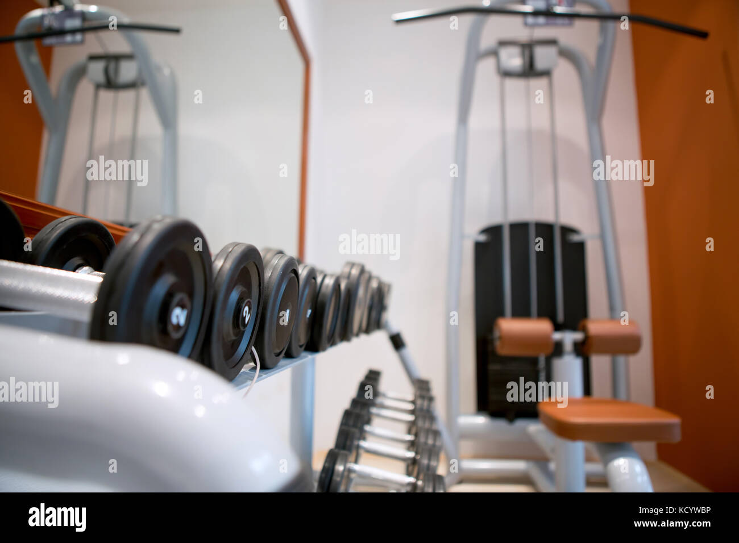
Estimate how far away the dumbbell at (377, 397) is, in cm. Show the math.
Endpoints: (358, 385), (434, 399)
True size: about 27.8 cm
Size in the image = sqrt((434 - 358)^2 + (399 - 385)^2) = 77 px
Focal length: about 400 px
Depth = focal length * true size / size in the image = 400 * 27.8 / 77 = 144.4 cm
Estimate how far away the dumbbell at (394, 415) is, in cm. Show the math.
Endpoints: (349, 409), (434, 412)
True size: about 26.3 cm
Size in the image = sqrt((434 - 349)^2 + (412 - 409)^2) = 85 px
Depth = focal length * true size / size in the image = 400 * 26.3 / 85 = 123.8 cm
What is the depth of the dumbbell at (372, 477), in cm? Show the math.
Endpoints: (317, 479), (444, 480)
True size: about 25.9 cm
Size in the image = sqrt((444 - 317)^2 + (480 - 479)^2) = 127 px
Depth = focal length * true size / size in the image = 400 * 25.9 / 127 = 81.6 cm
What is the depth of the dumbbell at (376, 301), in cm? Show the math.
Endpoints: (377, 277), (367, 334)
True size: about 21.1 cm
Size in the image = sqrt((377 - 367)^2 + (334 - 277)^2) = 58 px
Depth = focal length * true size / size in the image = 400 * 21.1 / 58 = 145.5 cm
